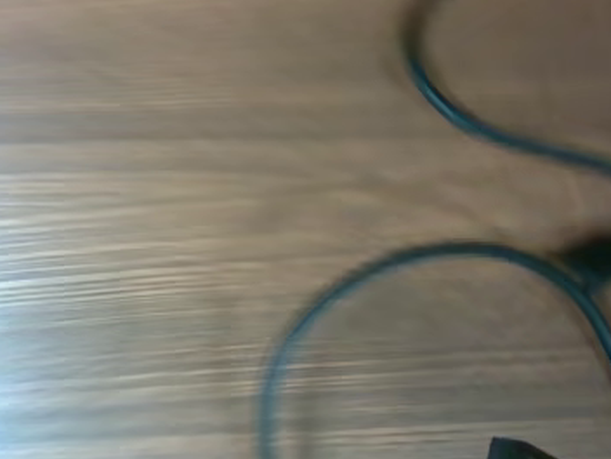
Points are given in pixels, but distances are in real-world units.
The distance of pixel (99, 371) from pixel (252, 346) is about 0.063 m.
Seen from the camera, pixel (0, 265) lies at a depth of 0.216 m.
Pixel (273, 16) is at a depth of 0.244 m.
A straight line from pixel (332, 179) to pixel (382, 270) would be 0.042 m long.
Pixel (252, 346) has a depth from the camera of 0.226 m.
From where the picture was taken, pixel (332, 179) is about 0.239 m away.
